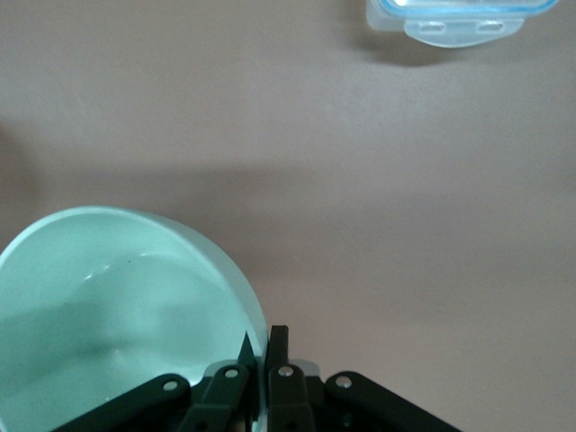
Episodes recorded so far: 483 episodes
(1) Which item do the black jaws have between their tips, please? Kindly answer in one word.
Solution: Bowl
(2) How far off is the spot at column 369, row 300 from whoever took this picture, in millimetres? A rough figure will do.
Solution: about 358 mm
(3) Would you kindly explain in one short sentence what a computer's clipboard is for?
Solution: It temporarily holds copied or cut content so that it can be pasted elsewhere.
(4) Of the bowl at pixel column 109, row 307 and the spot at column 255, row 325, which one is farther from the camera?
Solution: the bowl at pixel column 109, row 307
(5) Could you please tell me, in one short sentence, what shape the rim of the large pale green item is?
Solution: Its rim is round.
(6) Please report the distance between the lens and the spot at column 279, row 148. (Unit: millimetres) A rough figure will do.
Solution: about 329 mm
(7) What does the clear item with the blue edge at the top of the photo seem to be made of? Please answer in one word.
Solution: Plastic
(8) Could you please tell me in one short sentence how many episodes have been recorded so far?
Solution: So far, 483 episodes have been recorded.
